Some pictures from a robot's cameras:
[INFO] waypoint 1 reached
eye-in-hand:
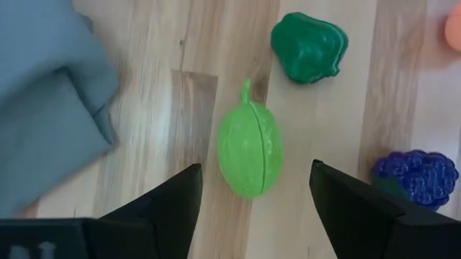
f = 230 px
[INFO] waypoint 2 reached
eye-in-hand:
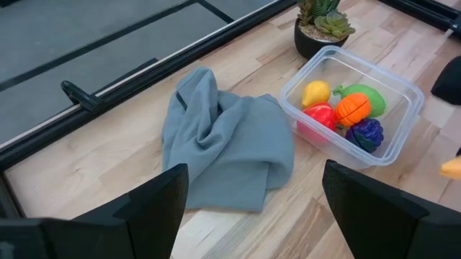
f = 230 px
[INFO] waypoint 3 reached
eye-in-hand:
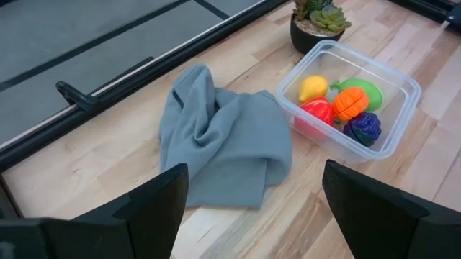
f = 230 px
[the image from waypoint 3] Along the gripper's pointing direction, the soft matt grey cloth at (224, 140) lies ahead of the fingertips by 17.7 centimetres.
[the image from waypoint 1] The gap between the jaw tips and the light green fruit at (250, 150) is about 4.6 centimetres.
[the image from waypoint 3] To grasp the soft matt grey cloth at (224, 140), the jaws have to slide left.
